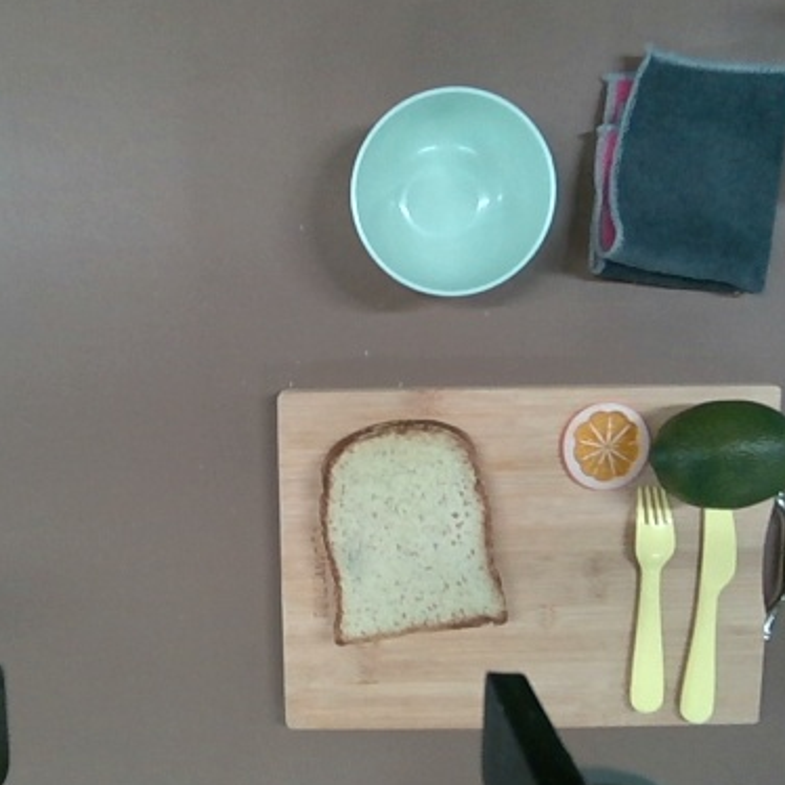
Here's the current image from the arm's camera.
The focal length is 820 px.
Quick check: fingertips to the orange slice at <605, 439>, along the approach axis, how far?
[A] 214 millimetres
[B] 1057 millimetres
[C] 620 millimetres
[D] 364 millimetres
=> [D] 364 millimetres
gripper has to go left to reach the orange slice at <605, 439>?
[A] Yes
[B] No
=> [B] No
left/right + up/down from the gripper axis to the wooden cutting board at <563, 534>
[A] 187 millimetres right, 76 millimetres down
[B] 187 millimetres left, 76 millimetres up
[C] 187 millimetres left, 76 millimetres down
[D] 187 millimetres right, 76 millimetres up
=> [A] 187 millimetres right, 76 millimetres down
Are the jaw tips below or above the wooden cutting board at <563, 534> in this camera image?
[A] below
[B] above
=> [A] below
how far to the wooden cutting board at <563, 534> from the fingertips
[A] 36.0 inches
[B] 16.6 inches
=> [B] 16.6 inches
